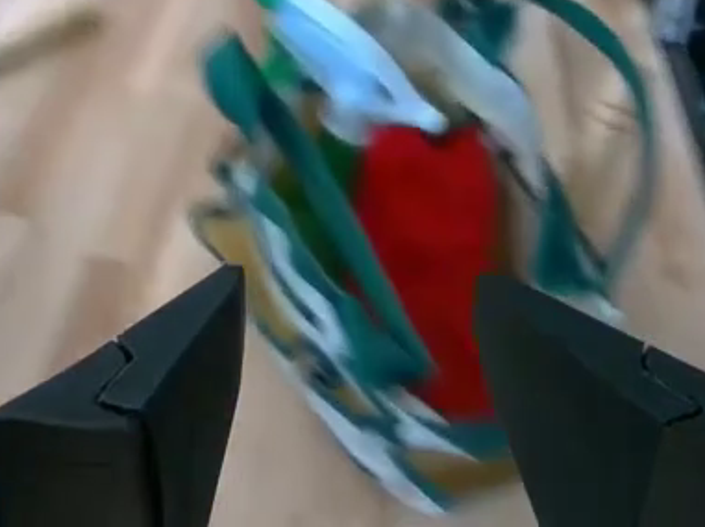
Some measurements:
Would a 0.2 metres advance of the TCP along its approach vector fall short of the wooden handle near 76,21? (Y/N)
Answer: Y
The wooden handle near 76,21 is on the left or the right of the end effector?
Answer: left
